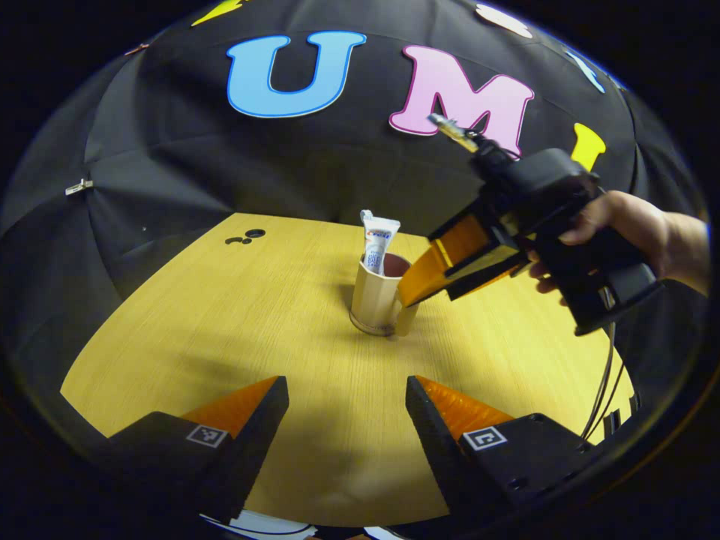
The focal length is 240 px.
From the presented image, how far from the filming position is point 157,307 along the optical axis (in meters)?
0.295

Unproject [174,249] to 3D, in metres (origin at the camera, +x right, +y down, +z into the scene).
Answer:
(-0.548, -0.074, 0.555)

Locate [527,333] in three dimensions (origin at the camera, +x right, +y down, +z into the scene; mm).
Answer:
(344, 143, 387)

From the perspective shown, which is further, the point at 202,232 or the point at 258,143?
the point at 202,232

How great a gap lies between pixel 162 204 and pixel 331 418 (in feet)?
2.292

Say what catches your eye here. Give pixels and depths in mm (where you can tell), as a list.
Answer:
- yellow wood-grain worktop (208,322): 305 mm
- small metal clip (79,187)

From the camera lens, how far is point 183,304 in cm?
31.8

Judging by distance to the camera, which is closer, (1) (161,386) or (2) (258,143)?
(1) (161,386)

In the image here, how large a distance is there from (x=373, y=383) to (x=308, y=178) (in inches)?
21.39

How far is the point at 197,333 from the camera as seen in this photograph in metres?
0.281

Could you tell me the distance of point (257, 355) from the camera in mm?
279

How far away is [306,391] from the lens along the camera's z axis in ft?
0.819

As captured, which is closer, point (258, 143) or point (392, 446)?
point (392, 446)

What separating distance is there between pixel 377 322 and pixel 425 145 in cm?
46.9

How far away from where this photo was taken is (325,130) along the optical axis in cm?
46.8

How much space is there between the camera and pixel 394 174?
1.813 ft

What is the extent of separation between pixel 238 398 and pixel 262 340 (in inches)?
8.72

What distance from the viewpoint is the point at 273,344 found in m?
0.302
